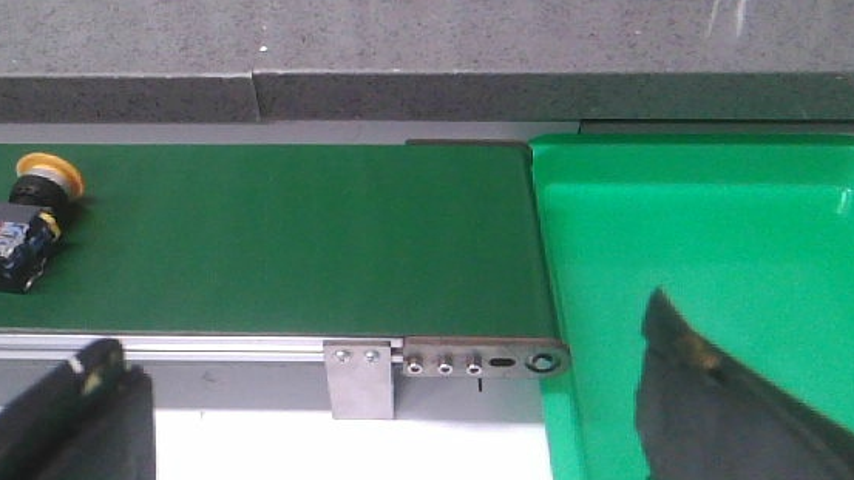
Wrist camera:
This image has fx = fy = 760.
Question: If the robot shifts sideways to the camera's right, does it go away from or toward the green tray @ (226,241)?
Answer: Away from

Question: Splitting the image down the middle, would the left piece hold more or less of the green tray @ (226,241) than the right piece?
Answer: More

